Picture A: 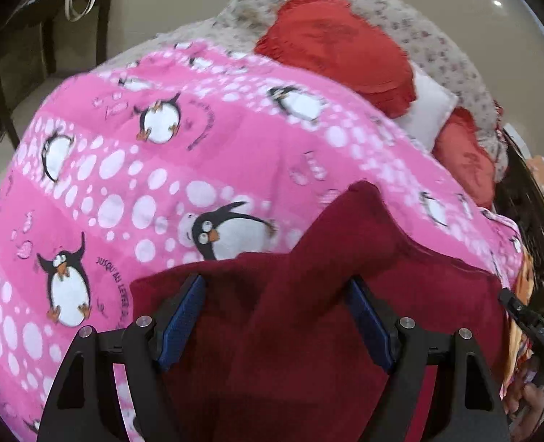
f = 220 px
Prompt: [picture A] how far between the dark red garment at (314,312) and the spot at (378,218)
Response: 7.6 centimeters

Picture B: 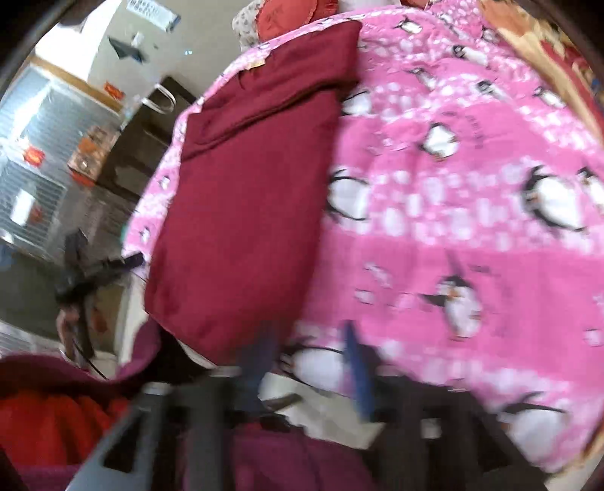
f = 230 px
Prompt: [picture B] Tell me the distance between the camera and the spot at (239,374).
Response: 7.6 centimeters

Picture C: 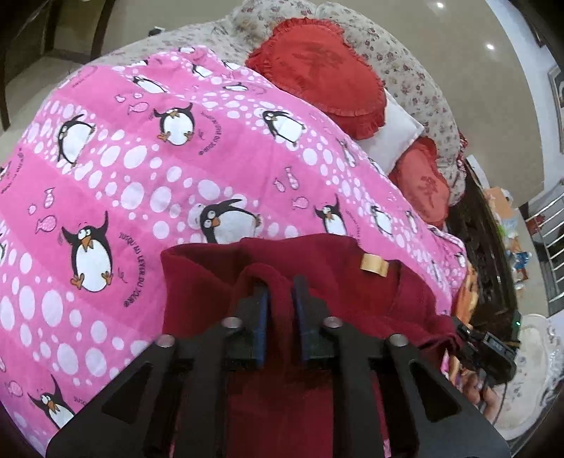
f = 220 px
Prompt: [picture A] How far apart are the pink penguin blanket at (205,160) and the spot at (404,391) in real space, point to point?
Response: 15.4 centimeters

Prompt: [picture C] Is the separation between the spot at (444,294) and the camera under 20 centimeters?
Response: no

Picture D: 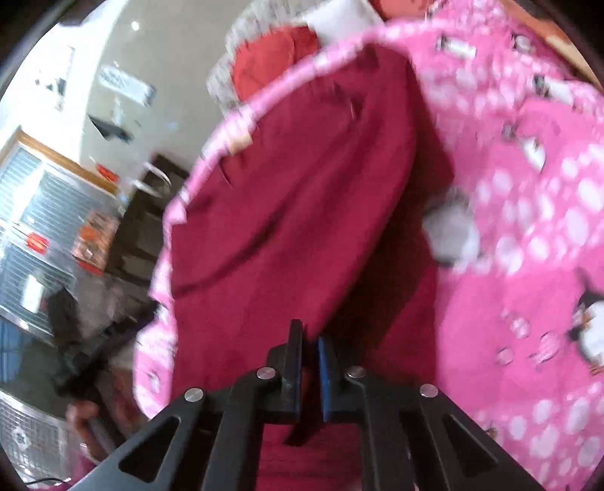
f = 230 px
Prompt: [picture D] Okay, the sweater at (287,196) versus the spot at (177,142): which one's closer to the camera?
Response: the sweater at (287,196)

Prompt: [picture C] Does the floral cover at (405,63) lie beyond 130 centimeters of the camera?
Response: no

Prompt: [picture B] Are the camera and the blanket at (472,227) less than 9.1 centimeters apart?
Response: no

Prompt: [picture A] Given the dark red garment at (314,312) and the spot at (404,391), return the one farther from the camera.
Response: the dark red garment at (314,312)

